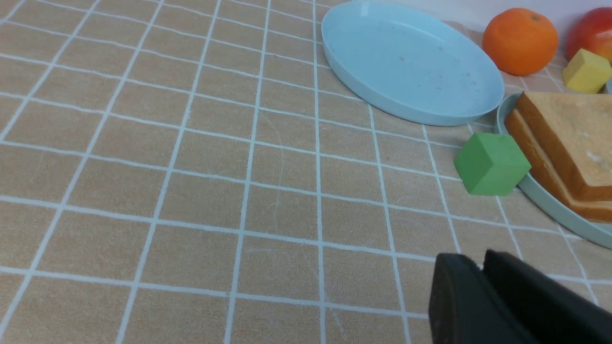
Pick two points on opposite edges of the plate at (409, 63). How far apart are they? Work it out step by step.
True size ≈ 18.0 cm
Opposite edges: (322, 21), (496, 107)
Apparent size = √((496 - 322)² + (107 - 21)²) = 194 px
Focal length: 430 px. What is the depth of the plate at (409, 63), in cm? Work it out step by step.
Depth = focal length · true size / apparent size = 430 · 18.0 / 194 = 39.9 cm
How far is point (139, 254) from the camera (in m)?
0.22
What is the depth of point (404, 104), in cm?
35.9
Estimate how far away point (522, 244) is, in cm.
30.8
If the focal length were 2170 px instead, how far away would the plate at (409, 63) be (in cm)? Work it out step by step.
Depth = focal length · true size / apparent size = 2170 · 18.0 / 194 = 201.3 cm
